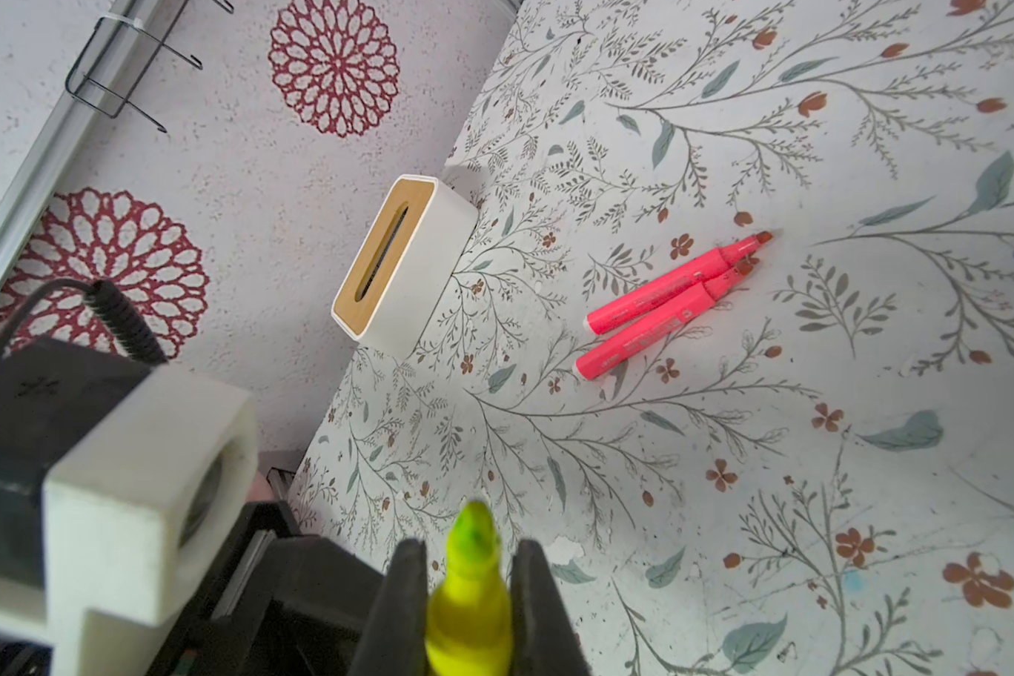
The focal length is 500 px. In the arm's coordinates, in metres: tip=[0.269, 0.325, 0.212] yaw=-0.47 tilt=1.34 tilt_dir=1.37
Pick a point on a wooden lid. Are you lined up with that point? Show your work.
Wooden lid: pixel (404, 262)
Where the gripper would land if lowered straight down: (465, 569)
Error right in the picture ≈ -0.227 m
Error up in the picture ≈ 0.332 m
Picture right, in the arm's axes = (cos(yaw), sin(yaw)) = (cos(-0.47), sin(-0.47)) = (0.892, -0.453)
Picture up, in the arm's axes = (-sin(yaw), cos(yaw)) = (0.453, 0.892)
Move = error right * picture right + error up * picture up = -0.227 * (0.892, -0.453) + 0.332 * (0.453, 0.892) = (-0.052, 0.399) m
Target = tip + move = (0.269, 0.325) + (-0.052, 0.399) = (0.217, 0.724) m
Distance to move = sqrt((-0.052)^2 + 0.399^2) = 0.402 m
Lined up (within 0.02 m)? 0.402 >= 0.02, so no
